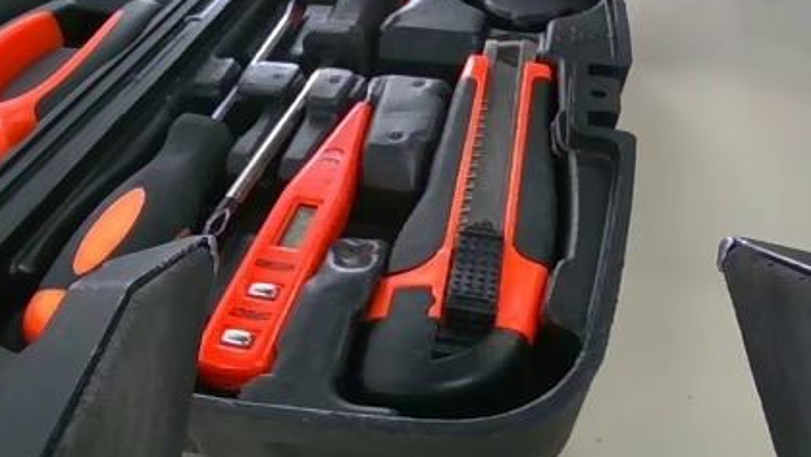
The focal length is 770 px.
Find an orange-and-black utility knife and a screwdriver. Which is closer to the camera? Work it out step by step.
Orange-and-black utility knife: pixel (459, 297), depth ≈ 16.2 cm
Screwdriver: pixel (151, 207), depth ≈ 19.2 cm
Comparison: 16.2 < 19.2
Closer: orange-and-black utility knife
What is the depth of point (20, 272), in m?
0.179
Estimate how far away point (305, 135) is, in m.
0.227
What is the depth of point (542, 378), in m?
0.157
